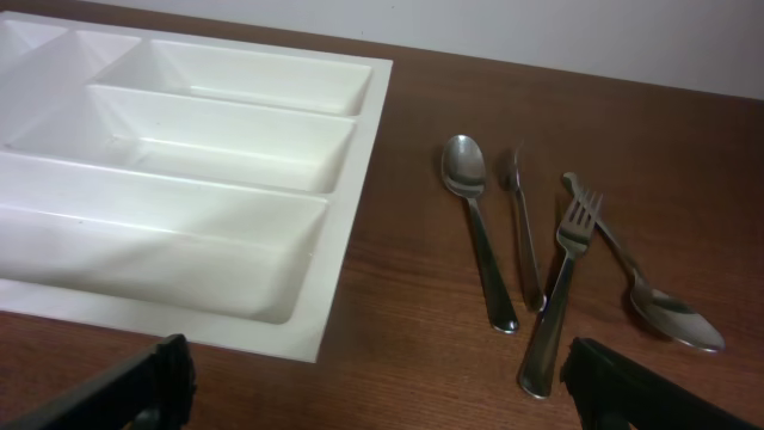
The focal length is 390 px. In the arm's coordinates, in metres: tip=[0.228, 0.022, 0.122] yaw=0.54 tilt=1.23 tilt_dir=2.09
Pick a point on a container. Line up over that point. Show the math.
Container: pixel (349, 213)
Spot straight below the gripper: below the picture
Error right in the picture ≈ -0.013 m
Error up in the picture ≈ 0.134 m
Picture right, in the arm's axes = (cos(yaw), sin(yaw)) = (cos(0.54), sin(0.54)) = (0.858, 0.514)
Picture up, in the arm's axes = (-sin(yaw), cos(yaw)) = (-0.514, 0.858)
Move = error right × picture right + error up × picture up = -0.013 × (0.858, 0.514) + 0.134 × (-0.514, 0.858) = (-0.080, 0.108) m
New position = tip + move = (0.228, 0.022) + (-0.080, 0.108) = (0.148, 0.130) m
Distance to move = √((-0.080)² + 0.108²) = 0.134 m
Lined up before moving (within 0.02 m)? 0.134 ≥ 0.02, so no
